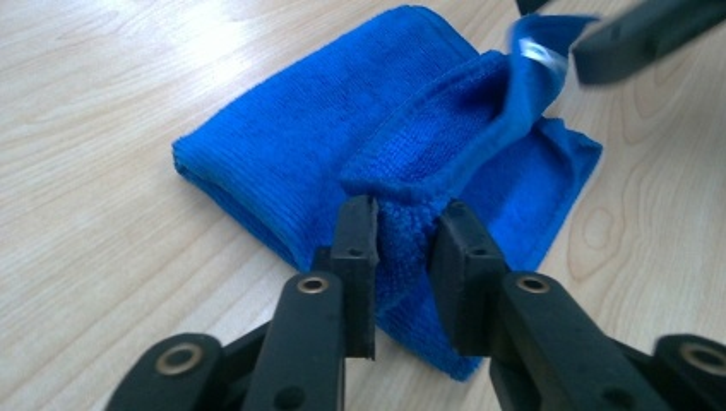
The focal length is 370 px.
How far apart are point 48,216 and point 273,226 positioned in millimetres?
92

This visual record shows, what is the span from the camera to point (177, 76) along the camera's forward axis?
0.632 ft

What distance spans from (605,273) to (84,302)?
0.200 m

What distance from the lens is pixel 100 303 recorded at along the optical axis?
0.128 m

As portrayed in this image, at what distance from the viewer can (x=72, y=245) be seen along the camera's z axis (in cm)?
13.8

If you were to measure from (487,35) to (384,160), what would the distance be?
0.612 ft

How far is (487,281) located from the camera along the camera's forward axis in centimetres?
7.4

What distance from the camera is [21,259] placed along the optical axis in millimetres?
134

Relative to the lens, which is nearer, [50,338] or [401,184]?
[401,184]

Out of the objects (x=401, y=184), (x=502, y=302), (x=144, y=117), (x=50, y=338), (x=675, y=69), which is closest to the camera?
(x=502, y=302)

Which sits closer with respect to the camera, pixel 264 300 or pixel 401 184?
pixel 401 184

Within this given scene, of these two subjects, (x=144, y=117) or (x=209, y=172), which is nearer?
(x=209, y=172)

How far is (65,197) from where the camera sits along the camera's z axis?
14.9cm

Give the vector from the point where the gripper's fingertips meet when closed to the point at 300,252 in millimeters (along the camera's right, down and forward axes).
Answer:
(-30, 8, 7)

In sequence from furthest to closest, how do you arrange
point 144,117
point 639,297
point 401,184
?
point 144,117 > point 639,297 > point 401,184

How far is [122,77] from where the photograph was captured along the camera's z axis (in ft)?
0.617

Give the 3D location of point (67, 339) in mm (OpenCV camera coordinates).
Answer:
(-97, 44, 121)

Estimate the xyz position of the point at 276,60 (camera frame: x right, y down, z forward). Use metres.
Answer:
(-0.049, -0.081, 0.207)

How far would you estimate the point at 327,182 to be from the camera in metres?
0.139

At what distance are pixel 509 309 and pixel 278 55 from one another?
0.193 metres

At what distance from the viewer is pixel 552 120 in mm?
182

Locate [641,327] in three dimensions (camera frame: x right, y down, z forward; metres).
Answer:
(0.108, 0.048, 0.144)

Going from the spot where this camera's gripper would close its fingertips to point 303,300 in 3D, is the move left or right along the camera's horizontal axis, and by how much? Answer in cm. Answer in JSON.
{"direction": "left", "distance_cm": 2.0}

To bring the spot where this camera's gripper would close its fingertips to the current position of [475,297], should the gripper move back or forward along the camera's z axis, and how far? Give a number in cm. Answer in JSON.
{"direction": "back", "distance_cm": 3.9}

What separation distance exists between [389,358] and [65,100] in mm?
190

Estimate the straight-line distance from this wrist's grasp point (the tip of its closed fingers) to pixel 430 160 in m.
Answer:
0.024

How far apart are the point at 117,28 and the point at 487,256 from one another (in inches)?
9.45
